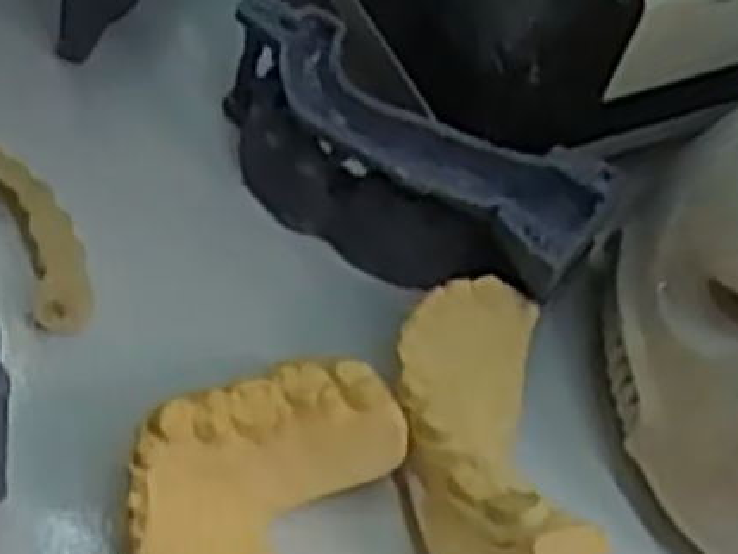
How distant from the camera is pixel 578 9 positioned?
0.260 m

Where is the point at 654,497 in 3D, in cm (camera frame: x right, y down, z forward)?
(5.5, 4.4, 26.9)

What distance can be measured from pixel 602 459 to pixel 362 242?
67mm

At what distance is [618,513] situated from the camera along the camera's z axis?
0.271 m

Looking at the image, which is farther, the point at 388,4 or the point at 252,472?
the point at 388,4

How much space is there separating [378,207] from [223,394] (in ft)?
0.226

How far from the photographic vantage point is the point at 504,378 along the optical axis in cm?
26.8

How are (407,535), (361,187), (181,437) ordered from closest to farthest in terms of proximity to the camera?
(181,437)
(407,535)
(361,187)

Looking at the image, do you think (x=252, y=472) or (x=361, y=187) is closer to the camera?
(x=252, y=472)

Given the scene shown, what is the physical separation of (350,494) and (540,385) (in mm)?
46

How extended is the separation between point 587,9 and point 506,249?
4.8cm

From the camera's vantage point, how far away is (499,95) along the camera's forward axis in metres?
0.273

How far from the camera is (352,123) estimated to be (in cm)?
27.8

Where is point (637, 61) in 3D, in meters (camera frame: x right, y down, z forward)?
(0.052, -0.042, 0.273)

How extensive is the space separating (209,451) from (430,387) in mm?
45

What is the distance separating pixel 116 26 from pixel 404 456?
134 mm

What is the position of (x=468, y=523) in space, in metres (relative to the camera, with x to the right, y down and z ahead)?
(0.018, 0.044, 0.241)

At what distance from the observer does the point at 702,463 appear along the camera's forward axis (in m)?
0.254

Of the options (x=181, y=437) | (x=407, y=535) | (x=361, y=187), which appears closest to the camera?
(x=181, y=437)

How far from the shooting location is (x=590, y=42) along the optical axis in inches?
10.41

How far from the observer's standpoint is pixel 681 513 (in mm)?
261

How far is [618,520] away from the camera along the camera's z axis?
0.886 ft
